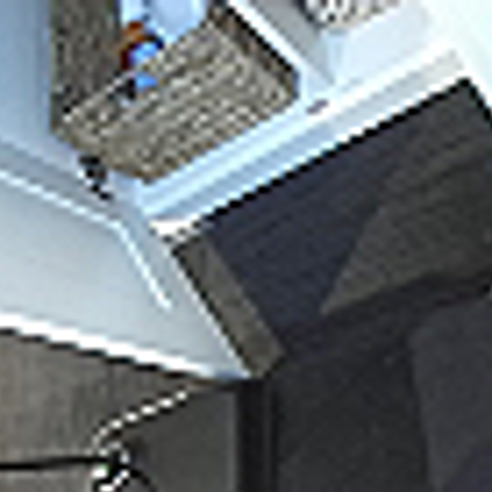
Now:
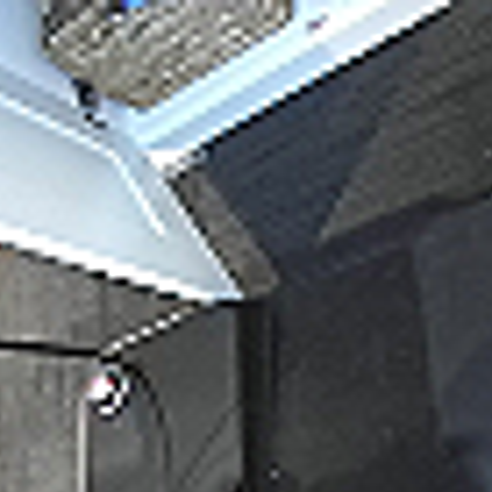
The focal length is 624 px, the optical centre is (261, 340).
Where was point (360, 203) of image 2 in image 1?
[362, 277]
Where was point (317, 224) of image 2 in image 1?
[320, 295]
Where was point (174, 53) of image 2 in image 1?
[181, 131]
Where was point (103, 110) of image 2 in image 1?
[110, 182]
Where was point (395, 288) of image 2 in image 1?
[395, 377]
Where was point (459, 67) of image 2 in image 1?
[458, 148]
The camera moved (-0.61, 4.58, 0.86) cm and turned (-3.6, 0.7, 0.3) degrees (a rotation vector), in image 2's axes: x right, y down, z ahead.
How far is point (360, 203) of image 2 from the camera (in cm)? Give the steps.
In image 1: (362, 277)
Lens distortion: small
Corrected for the turn = (362, 277) rotated by (3.6, -0.7, -0.3) degrees = (355, 237)
Shift in y = 237 − 203 = 34 px
Pixels from centre = 237 − 340 = -103 px
Depth = (focal length × move down − pixels from centre × move ahead) ÷ shift = (624 × 4.58 − (-103) × 0.86) ÷ 34 = (2857.92 − (-88.58)) ÷ 34 = 2946.5 ÷ 34 = 86.7 cm
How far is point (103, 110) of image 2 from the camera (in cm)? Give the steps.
In image 1: (110, 182)
Lens distortion: small
Corrected for the turn = (110, 182) rotated by (3.6, -0.7, -0.3) degrees = (98, 140)
Shift in y = 140 − 110 = 30 px
Pixels from centre = 140 − 340 = -200 px
Depth = (focal length × move down − pixels from centre × move ahead) ÷ shift = (624 × 4.58 − (-200) × 0.86) ÷ 30 = (2857.92 − (-172)) ÷ 30 = 3029.92 ÷ 30 = 101.0 cm
